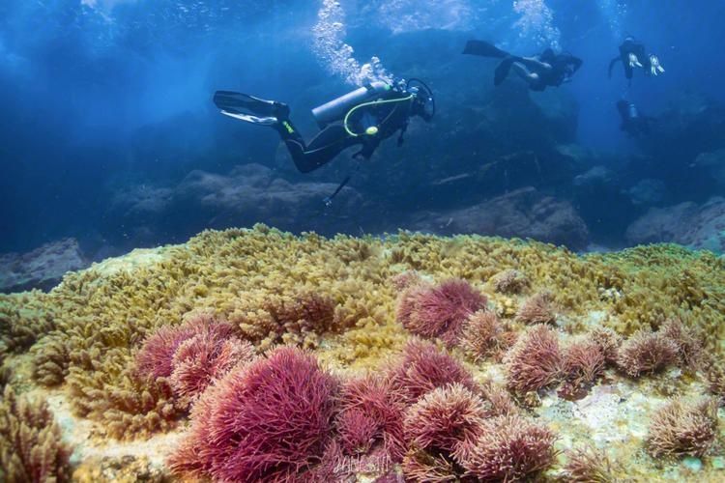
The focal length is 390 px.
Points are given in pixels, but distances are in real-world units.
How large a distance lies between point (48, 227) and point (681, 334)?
3131 cm

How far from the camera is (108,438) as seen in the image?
306 centimetres

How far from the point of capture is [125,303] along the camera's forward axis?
193 inches

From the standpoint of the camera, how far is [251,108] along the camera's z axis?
9.46 meters

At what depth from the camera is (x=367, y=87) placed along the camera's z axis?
29.9 feet

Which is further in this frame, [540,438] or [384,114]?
[384,114]

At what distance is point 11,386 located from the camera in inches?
134

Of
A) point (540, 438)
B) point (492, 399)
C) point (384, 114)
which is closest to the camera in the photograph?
point (540, 438)

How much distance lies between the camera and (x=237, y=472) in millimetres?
2254

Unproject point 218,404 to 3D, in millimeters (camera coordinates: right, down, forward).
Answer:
(-916, 1040, 2473)

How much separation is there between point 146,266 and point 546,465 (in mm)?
6137

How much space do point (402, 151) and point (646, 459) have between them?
62.2ft

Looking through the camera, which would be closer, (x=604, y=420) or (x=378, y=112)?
(x=604, y=420)

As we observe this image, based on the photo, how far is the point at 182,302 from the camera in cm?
465

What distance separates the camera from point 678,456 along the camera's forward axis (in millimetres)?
2348

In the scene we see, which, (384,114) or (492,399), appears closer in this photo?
(492,399)

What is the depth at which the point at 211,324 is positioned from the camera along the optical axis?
3875 millimetres

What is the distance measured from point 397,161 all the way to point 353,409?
18.4 meters

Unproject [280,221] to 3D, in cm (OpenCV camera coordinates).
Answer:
(-389, -94, 1845)

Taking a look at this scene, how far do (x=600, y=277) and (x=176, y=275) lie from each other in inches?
221

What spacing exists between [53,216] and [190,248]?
83.5 ft

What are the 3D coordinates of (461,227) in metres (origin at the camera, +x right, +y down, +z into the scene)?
(4.63, -0.66, 18.11)

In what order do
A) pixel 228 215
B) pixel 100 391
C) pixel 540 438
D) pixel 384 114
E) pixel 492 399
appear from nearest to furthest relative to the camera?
pixel 540 438 < pixel 492 399 < pixel 100 391 < pixel 384 114 < pixel 228 215
